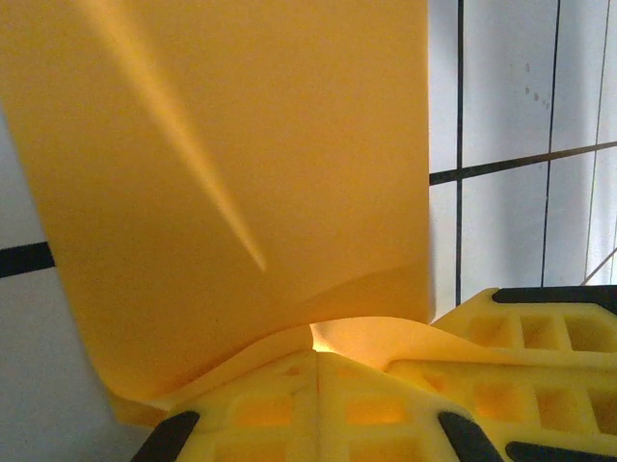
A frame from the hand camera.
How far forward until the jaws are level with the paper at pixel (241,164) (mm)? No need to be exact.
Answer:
6 mm
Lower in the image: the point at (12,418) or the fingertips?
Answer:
the point at (12,418)
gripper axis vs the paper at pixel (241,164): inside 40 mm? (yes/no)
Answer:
no
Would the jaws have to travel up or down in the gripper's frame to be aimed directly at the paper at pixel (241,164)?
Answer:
up
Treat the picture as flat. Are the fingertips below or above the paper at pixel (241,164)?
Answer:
below
